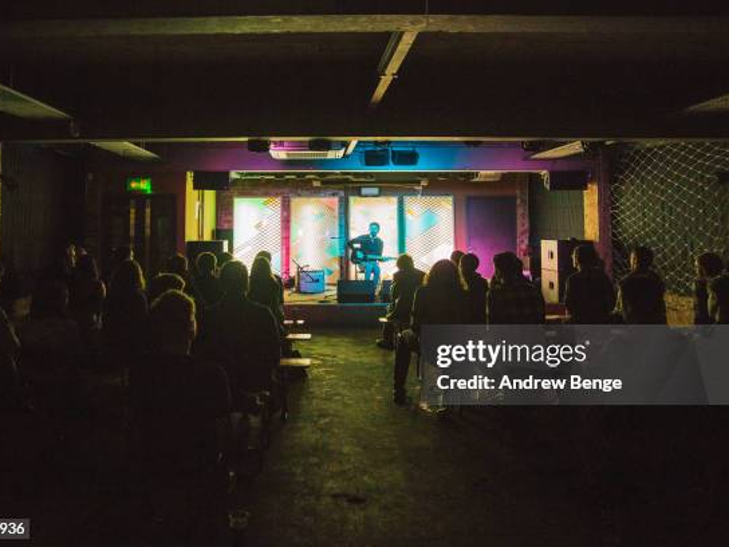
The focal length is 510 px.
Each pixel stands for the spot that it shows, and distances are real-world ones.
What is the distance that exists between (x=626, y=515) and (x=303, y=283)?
968 centimetres

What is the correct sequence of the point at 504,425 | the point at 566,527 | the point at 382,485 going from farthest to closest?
the point at 504,425
the point at 382,485
the point at 566,527

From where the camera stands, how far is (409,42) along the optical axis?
12.3 ft

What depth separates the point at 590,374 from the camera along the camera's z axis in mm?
4825

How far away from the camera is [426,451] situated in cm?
385

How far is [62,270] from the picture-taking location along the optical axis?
610 centimetres

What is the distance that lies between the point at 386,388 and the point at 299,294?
6.79 meters

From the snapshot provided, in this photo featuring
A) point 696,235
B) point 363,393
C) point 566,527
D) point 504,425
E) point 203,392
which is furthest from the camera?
point 696,235

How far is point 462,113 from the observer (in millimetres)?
5929

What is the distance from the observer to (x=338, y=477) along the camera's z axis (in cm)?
338

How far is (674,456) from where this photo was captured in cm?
367

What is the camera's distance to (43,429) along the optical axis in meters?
4.00

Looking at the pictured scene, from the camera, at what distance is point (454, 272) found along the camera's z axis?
15.7 feet

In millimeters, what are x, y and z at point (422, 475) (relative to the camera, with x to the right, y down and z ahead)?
(386, 1342, 3433)

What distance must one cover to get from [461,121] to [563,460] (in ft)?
12.5

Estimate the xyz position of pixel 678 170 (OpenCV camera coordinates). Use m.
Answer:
(4.49, -1.47, 7.51)

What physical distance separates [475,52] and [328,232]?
881 cm

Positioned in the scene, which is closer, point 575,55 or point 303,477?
point 303,477

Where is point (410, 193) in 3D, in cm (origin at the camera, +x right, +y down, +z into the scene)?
(120, -208, 1342)

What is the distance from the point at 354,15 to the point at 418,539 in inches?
120

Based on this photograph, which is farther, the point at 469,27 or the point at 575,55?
the point at 575,55

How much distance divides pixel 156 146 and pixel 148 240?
6.14 feet

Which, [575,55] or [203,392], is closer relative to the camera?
[203,392]
